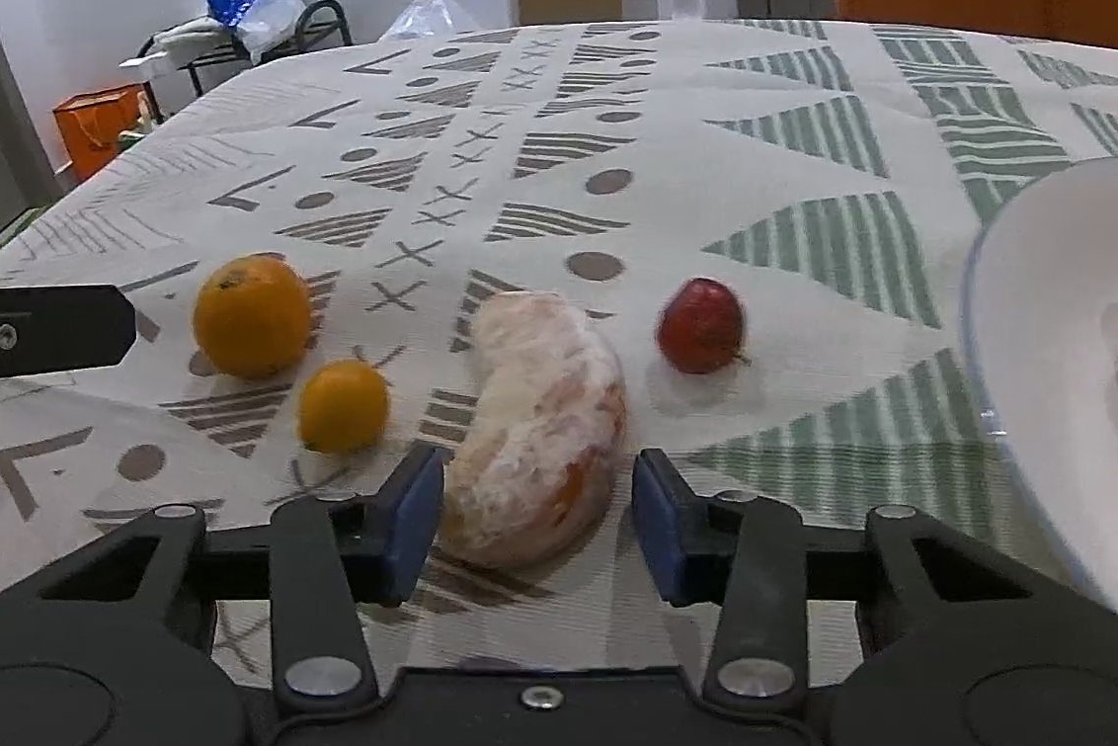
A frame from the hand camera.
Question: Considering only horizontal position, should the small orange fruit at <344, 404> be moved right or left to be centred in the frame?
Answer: right

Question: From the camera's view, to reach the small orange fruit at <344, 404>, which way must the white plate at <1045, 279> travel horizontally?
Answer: left

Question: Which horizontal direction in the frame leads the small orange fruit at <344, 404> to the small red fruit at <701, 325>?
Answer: right

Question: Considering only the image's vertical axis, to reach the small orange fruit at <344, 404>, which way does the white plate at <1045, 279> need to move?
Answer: down

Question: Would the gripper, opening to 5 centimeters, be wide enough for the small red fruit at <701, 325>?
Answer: yep

